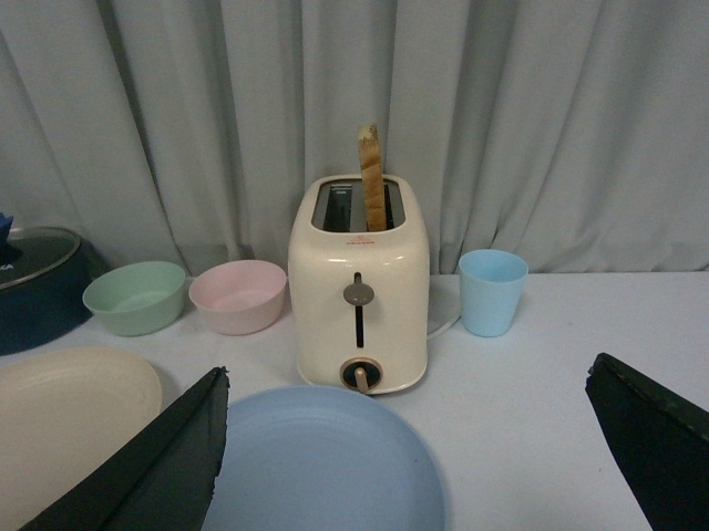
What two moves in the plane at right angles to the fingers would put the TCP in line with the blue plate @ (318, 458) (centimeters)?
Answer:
Move 3.9 centimetres to the left and 25.2 centimetres down to align with the blue plate.
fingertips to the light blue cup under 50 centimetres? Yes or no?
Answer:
yes
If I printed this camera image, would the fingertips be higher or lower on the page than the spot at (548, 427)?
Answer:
The fingertips are higher in the camera image.
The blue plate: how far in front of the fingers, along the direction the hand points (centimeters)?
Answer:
Close to 16.5 centimetres.
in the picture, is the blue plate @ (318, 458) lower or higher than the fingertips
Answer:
The blue plate @ (318, 458) is lower in the picture.
